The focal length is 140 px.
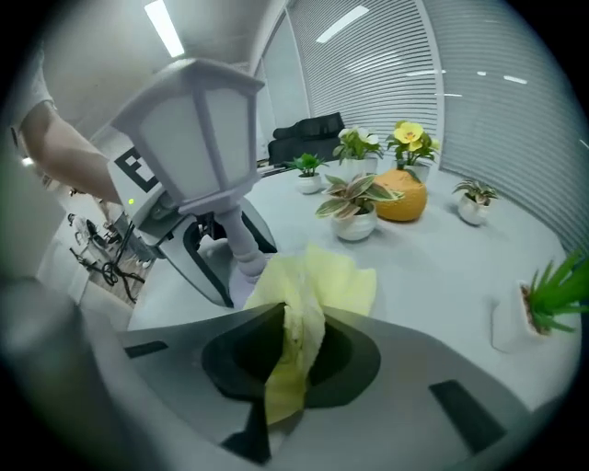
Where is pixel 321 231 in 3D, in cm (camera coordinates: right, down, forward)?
(4.5, -0.4, 21.2)

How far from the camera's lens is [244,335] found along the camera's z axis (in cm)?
5.8

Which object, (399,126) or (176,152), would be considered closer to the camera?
(176,152)

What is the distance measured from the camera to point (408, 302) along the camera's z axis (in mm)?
102

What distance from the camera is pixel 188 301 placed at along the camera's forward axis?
14.1 centimetres

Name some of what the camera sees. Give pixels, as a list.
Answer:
- cloth (317, 281)

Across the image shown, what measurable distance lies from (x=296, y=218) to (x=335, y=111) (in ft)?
3.587

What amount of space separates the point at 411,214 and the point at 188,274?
29.7 cm

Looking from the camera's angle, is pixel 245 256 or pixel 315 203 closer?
pixel 245 256

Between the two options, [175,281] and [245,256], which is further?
[175,281]

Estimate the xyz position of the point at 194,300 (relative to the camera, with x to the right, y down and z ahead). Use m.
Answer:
(-0.123, 0.083, 0.142)

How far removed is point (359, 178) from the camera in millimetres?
141

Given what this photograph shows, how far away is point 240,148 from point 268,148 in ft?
5.680

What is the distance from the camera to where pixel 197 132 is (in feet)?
0.132

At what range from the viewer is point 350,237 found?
165 mm

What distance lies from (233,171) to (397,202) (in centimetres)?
21.4

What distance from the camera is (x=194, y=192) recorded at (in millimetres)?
57

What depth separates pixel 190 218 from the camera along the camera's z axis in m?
0.128
